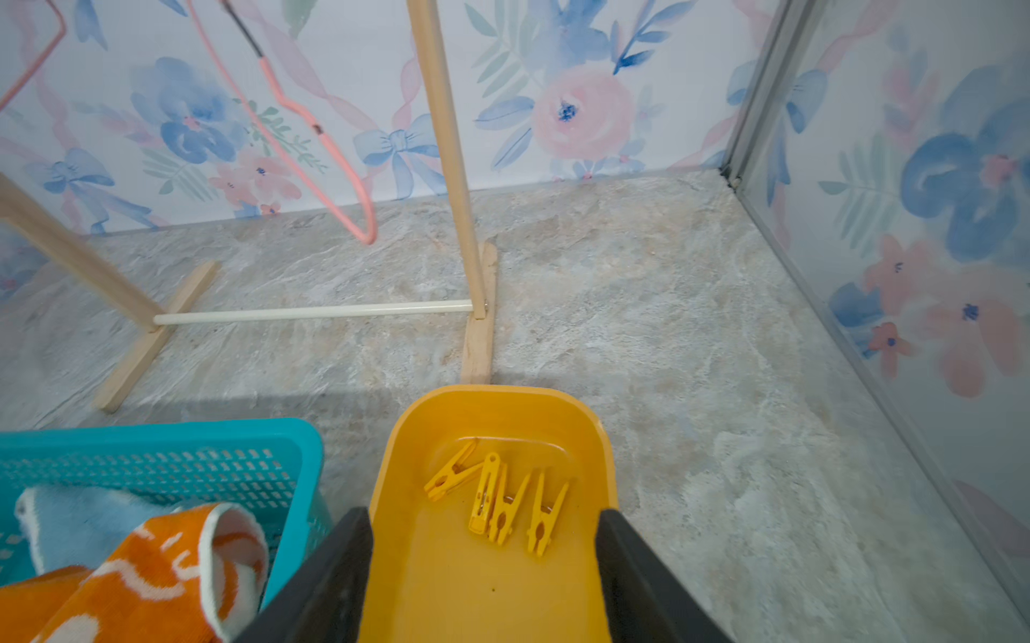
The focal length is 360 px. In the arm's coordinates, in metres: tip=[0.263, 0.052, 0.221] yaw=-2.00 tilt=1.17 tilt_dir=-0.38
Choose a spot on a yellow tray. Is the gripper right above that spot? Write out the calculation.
Yellow tray: at (463, 583)
Going straight down, the gripper lands at: (529, 605)
Gap right in the picture: about -0.048 m
Gap up in the picture: about 0.012 m
Picture right, in the arm's axes = (cos(yaw), sin(yaw)) = (cos(-2.00), sin(-2.00)) = (-0.416, -0.909)
Picture up, in the arm's axes = (-sin(yaw), cos(yaw)) = (0.909, -0.416)
Move = gap right * picture right + gap up * picture up = -0.048 * (-0.416, -0.909) + 0.012 * (0.909, -0.416) = (0.031, 0.039) m
New position = tip + move = (0.263, 0.052) + (0.031, 0.039) = (0.294, 0.091) m
Length of the move = sqrt(0.031^2 + 0.039^2) = 0.050 m
Lined up (within 0.02 m)? 0.050 >= 0.02, so no
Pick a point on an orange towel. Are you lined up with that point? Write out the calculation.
Orange towel: at (155, 567)
Going straight down, the gripper lands at: (529, 605)
Gap right in the picture: about -0.215 m
Gap up in the picture: about 0.009 m
Picture right, in the arm's axes = (cos(yaw), sin(yaw)) = (cos(-2.00), sin(-2.00)) = (-0.416, -0.909)
Picture up, in the arm's axes = (-sin(yaw), cos(yaw)) = (0.909, -0.416)
Move = gap right * picture right + gap up * picture up = -0.215 * (-0.416, -0.909) + 0.009 * (0.909, -0.416) = (0.098, 0.192) m
New position = tip + move = (0.263, 0.052) + (0.098, 0.192) = (0.361, 0.244) m
Length of the move = sqrt(0.098^2 + 0.192^2) = 0.216 m
Lined up (within 0.02 m)? 0.216 >= 0.02, so no
